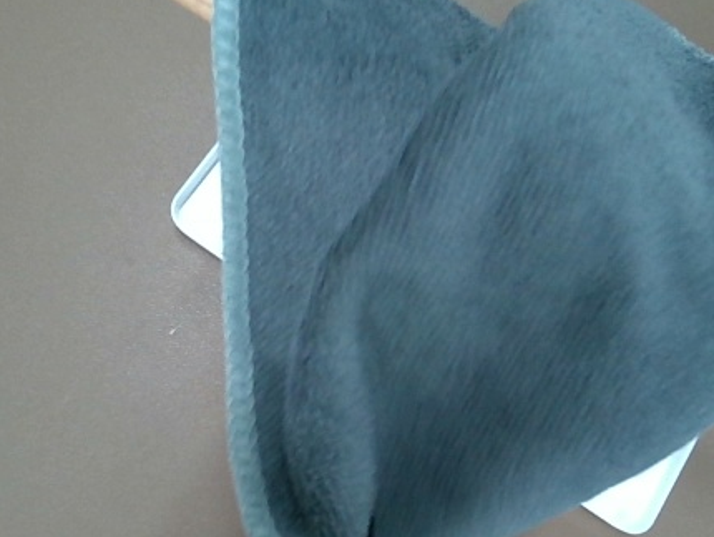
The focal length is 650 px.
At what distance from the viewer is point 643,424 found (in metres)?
0.139

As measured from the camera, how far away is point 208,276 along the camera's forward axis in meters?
0.262

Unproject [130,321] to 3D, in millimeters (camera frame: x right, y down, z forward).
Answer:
(-89, 21, 254)

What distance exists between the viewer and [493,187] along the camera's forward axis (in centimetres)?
14.6

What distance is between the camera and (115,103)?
0.271 metres

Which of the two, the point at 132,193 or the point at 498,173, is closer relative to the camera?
the point at 498,173

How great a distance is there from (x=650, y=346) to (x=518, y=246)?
0.119ft

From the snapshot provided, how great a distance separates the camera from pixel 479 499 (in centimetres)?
14.1

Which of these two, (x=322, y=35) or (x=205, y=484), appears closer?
(x=322, y=35)

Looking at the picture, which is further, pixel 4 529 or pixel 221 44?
pixel 4 529

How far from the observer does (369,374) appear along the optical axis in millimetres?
139

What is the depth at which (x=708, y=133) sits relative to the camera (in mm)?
150

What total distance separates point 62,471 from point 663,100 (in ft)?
0.769

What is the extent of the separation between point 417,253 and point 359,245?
13 millimetres

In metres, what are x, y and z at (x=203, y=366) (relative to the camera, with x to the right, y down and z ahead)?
(-0.061, 0.039, 0.255)

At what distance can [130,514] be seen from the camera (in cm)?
24.0

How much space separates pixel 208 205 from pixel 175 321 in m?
0.049

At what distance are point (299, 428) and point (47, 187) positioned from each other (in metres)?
0.184

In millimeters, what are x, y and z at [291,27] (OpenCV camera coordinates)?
(-15, -54, 149)

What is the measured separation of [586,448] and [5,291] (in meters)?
0.220

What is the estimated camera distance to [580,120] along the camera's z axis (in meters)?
0.145
